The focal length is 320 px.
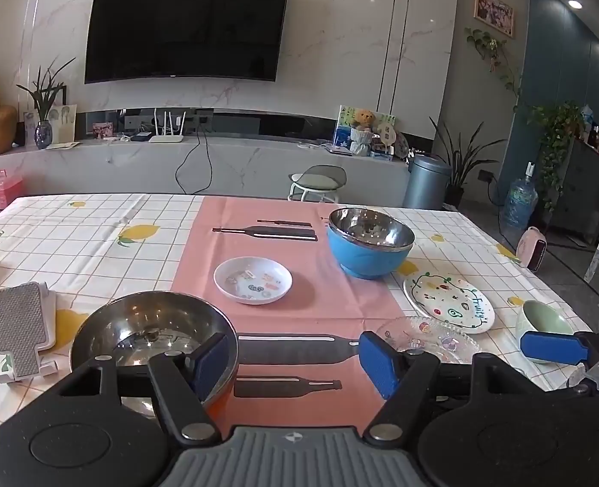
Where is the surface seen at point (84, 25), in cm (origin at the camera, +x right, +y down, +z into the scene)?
(-134.3, -142.0, 132.7)

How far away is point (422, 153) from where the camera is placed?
197.5 cm

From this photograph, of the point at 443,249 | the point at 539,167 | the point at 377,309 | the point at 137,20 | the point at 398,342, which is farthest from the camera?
the point at 539,167

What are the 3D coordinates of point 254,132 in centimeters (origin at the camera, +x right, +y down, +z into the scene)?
(-27.9, -70.5, 194.0)

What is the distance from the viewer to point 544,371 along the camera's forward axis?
1.001 feet

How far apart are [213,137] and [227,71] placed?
410mm

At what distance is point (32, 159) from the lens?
4.734 feet

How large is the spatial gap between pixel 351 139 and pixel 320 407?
6.399ft

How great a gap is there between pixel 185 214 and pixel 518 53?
9.166ft

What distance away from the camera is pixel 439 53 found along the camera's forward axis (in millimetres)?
1798

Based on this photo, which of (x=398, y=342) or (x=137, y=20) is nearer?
(x=398, y=342)

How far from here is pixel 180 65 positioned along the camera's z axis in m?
1.566

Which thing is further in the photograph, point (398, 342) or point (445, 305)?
point (445, 305)

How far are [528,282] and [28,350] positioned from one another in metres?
0.774

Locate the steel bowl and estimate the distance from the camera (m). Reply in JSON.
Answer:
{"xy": [150, 336], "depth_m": 0.232}

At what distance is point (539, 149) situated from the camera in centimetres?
216.9

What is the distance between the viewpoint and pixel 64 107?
60.66 inches

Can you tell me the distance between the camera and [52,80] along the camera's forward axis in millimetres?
1413
